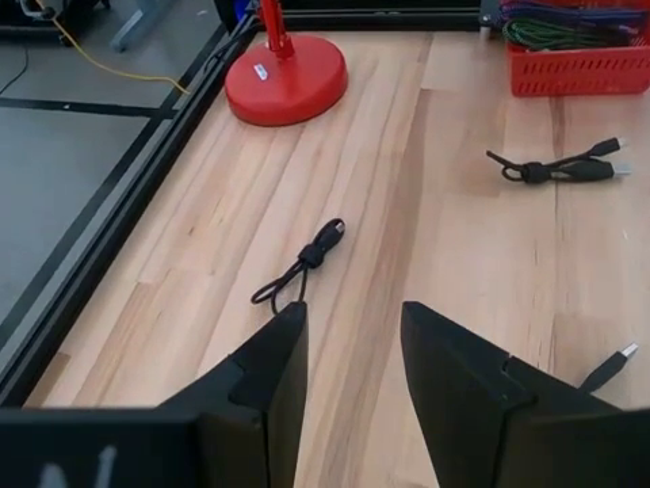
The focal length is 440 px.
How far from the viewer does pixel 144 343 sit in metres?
0.360

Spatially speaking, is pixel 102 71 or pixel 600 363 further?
pixel 102 71

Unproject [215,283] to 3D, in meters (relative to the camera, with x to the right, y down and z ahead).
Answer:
(-0.096, 0.035, 0.384)

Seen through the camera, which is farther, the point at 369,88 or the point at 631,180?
the point at 369,88

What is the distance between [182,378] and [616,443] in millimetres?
338

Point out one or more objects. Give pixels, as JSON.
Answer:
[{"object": "black cable", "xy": [304, 260]}]

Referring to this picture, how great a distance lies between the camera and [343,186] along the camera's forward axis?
42.9 centimetres

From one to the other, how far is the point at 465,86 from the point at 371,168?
0.514 feet

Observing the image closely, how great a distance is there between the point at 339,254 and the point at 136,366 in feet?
0.626

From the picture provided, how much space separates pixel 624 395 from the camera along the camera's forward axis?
0.934ft

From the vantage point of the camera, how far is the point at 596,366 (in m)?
0.298

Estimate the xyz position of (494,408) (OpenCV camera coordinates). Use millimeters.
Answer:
(24, 23, 62)

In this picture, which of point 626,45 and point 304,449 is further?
point 626,45

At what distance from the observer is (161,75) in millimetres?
2226

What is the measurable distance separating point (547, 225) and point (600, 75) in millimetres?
175

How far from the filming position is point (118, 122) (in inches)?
80.31

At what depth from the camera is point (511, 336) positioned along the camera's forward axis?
1.045 ft

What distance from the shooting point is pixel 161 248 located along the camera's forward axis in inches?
16.43
